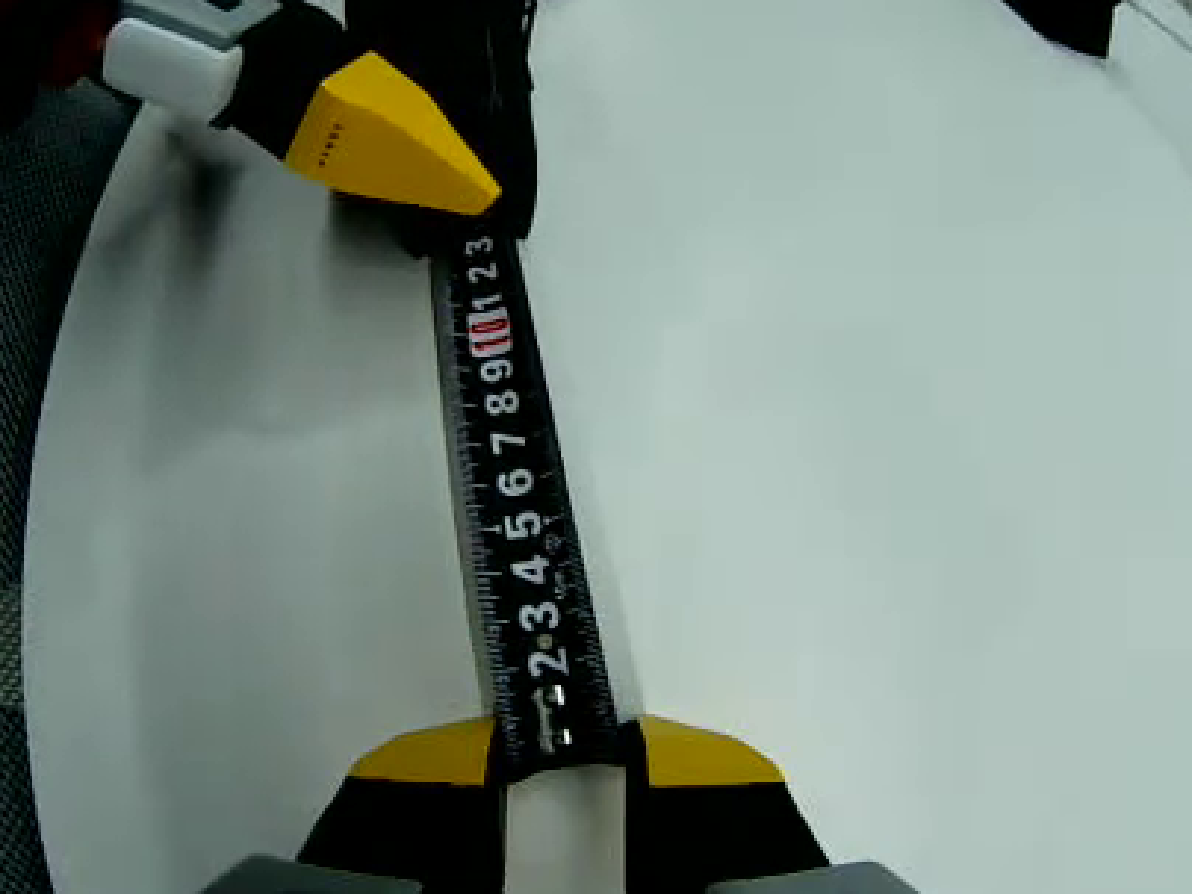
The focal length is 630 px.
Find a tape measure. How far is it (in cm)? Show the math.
Location: (523, 567)
Opposite edges: (459, 515), (566, 494)
Apparent span = √((566 − 459)² + (515 − 494)²) = 109 px
Real span ≈ 2.2 cm
Depth = focal length × real span ÷ apparent span = 630 × 2.2 ÷ 109 = 12.7 cm
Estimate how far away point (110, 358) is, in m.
0.172
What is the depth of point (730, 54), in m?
0.219
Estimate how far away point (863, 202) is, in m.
0.185
